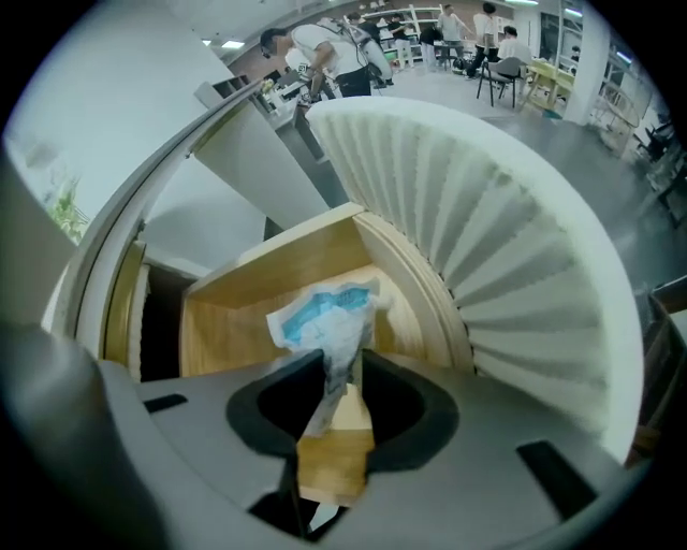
Question: How far away does the drawer at [227, 323] sit from the point where this was shot? A rough figure will do. Say it as you would aloud.
Answer: twenty-four centimetres

Question: How far away does the point at [331, 215] sit from the point where this was shot? A rough figure will do. Say it as you would aloud.
Answer: twelve centimetres

Question: How far away does the point at [288, 246] sit from the point where this was shot? A rough figure will do. Say it as you would aloud.
Answer: fourteen centimetres

